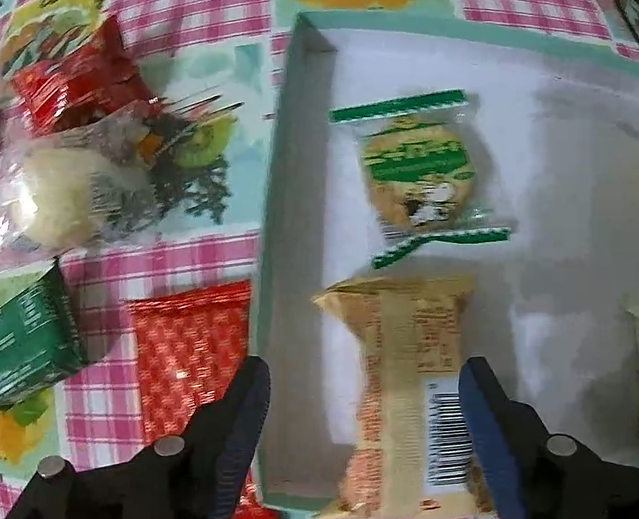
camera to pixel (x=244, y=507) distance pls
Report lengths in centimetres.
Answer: Roughly 15.3 cm
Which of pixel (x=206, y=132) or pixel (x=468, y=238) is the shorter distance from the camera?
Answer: Pixel (x=468, y=238)
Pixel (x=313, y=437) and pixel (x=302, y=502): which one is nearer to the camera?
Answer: Pixel (x=302, y=502)
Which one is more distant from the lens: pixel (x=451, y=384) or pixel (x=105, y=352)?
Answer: Pixel (x=105, y=352)
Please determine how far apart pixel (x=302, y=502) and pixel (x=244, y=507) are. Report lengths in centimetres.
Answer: Roughly 3.3 cm
